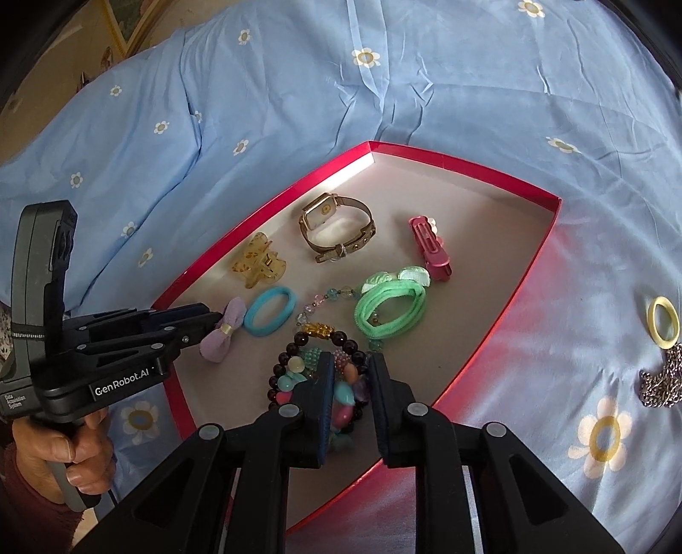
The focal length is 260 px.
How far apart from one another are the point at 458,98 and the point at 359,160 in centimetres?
20.5

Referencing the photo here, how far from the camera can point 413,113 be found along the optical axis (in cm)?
31.7

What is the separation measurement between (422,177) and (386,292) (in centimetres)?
15.0

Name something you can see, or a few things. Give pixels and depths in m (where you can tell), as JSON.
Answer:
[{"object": "multicoloured beaded bracelet", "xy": [341, 399]}, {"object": "blue daisy-print bedsheet", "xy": [299, 107], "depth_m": 0.395}, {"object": "silver chain", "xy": [661, 384]}, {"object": "pink hair clip", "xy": [429, 249], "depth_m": 0.161}, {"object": "turquoise elastic band", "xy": [270, 316]}, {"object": "green coiled hair tie", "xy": [390, 309]}]

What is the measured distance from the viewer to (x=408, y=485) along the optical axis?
0.091 m

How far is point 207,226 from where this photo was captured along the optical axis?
0.316 m

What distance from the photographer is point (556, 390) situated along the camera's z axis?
3.73 inches

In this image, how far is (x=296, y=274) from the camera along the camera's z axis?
19.7cm

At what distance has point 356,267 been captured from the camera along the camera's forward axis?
18.4 centimetres

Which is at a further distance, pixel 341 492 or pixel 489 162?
pixel 489 162

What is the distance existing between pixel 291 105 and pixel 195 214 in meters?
0.272

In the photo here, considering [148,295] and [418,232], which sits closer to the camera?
[418,232]

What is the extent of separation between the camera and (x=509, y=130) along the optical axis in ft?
0.765

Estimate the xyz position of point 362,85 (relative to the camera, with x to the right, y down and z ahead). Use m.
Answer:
(0.025, -0.336, 0.327)

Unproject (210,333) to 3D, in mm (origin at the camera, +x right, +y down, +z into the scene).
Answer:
(-90, 27, 156)

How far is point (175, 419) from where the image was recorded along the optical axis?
4.57 inches

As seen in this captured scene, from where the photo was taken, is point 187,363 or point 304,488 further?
point 187,363

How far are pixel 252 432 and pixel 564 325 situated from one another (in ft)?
0.529
